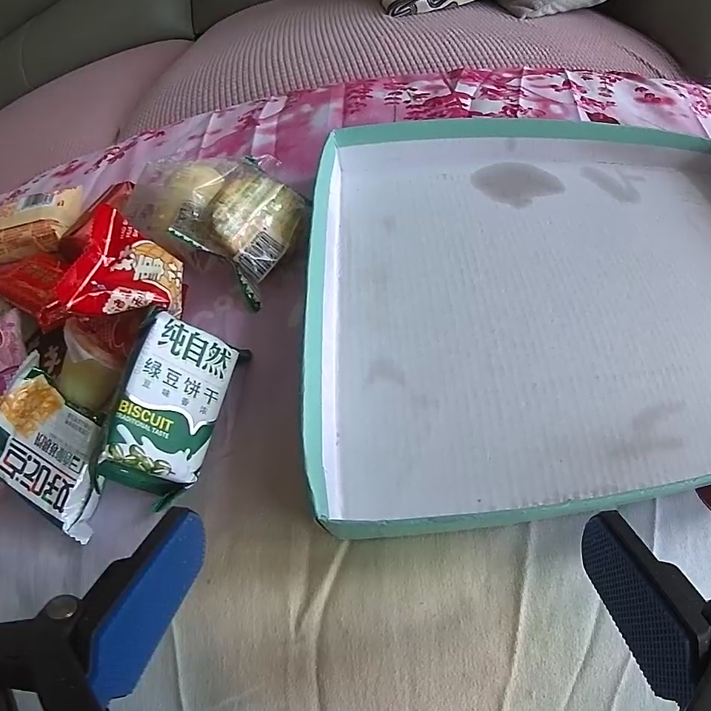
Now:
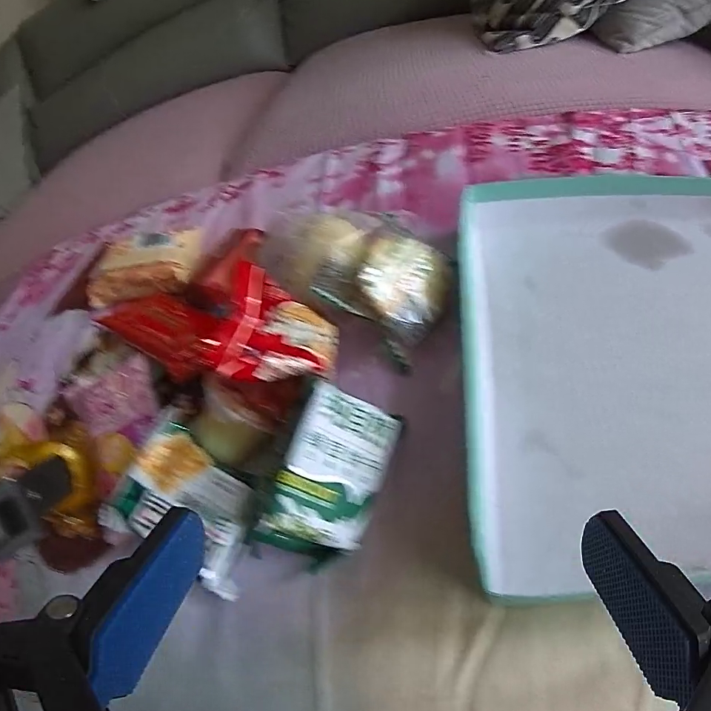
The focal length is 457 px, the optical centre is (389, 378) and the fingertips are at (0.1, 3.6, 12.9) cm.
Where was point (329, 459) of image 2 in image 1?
[166, 388]
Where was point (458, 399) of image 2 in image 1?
[301, 331]
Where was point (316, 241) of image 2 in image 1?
[179, 186]
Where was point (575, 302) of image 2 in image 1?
[434, 237]
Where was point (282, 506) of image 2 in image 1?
[121, 437]
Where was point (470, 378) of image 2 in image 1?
[315, 309]
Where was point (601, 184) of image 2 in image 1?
[472, 126]
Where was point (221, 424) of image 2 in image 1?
[75, 365]
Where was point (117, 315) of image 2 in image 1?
out of view
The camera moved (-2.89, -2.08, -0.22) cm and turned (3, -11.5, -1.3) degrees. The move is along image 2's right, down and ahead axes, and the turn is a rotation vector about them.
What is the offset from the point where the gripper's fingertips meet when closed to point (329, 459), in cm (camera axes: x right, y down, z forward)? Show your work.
In image 1: (166, 388)
Lens distortion: too large to triangulate
Depth ≈ 17.7 cm
Right of the camera = (x − centre x) × depth ÷ focal length = (329 − 389) × 17.7 ÷ 457 = -2.3 cm
Down from the camera = (y − centre y) × depth ÷ focal length = (459 − 378) × 17.7 ÷ 457 = 3.1 cm
Offset = (right, down, depth) − fingertips = (-2.3, 3.1, 17.7) − (0.1, 3.6, 12.9) = (-2.4, -0.5, 4.8) cm
Between the fingers? no
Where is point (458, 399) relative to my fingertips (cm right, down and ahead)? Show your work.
In image 1: (301, 331)
Lens distortion: small
Corrected for the turn = (301, 331) rotated by (-3, 11.5, 1.3) degrees = (395, 355)
Disparity in x = 395 − 458 = -63 px
Pixels from centre = 395 − 389 = 6 px
Depth = (focal length × move right − pixels from centre × move ahead) ÷ disparity = (457 × (-2.89) − 6 × (-0.22)) ÷ (-63) = (-1320.73 − (-1.32)) ÷ (-63) = -1319.41 ÷ (-63) = 20.9 cm
Right of the camera = (x − centre x) × depth ÷ focal length = (458 − 389) × 20.9 ÷ 457 = 3.2 cm
Down from the camera = (y − centre y) × depth ÷ focal length = (399 − 378) × 20.9 ÷ 457 = 1.0 cm
Offset = (right, down, depth) − fingertips = (3.2, 1.0, 20.9) − (0.1, 3.6, 12.9) = (3.1, -2.6, 8.0) cm
Between the fingers? no
